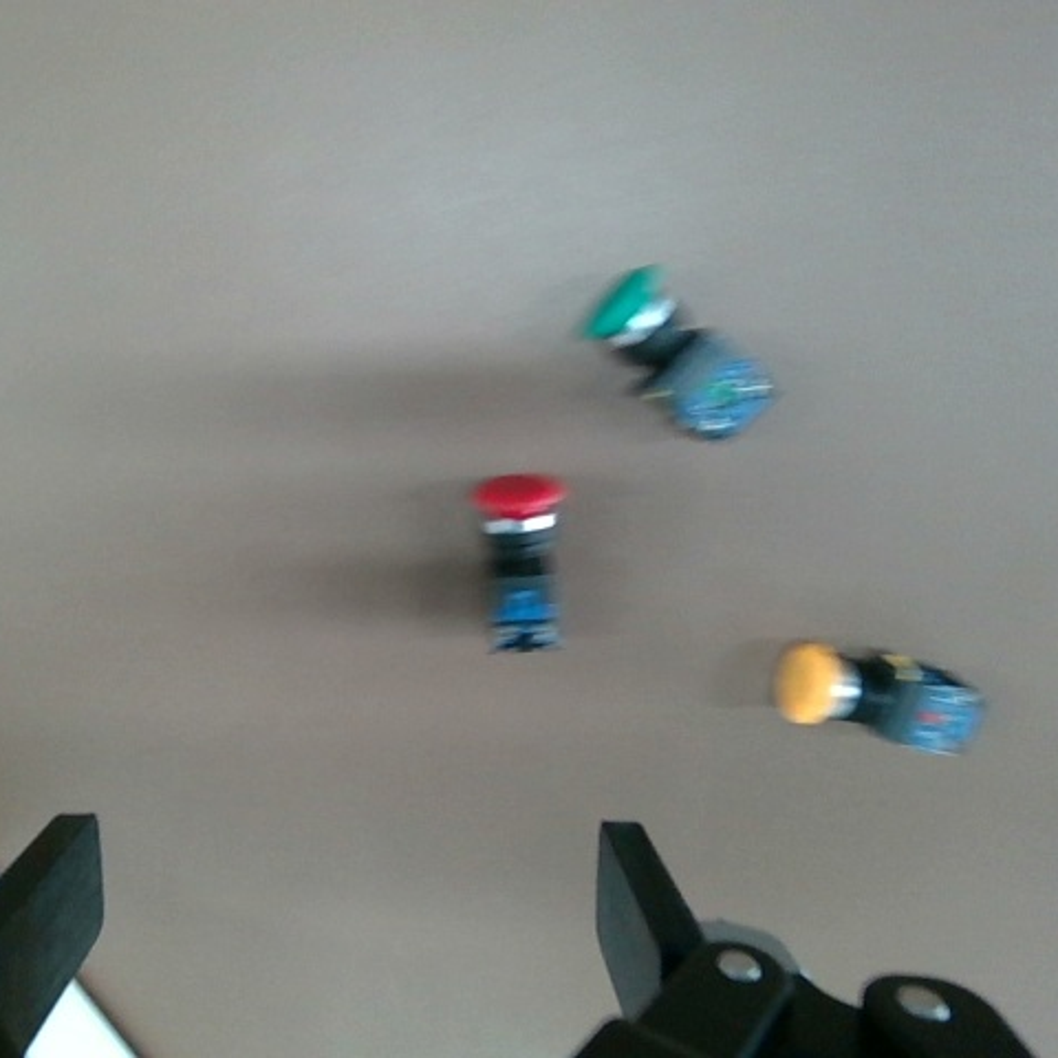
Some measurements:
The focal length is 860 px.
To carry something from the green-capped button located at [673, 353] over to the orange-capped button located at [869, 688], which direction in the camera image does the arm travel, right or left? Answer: Right
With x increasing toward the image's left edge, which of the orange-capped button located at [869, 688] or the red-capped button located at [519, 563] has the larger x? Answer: The red-capped button
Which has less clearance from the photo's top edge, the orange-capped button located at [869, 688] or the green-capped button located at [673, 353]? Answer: The green-capped button
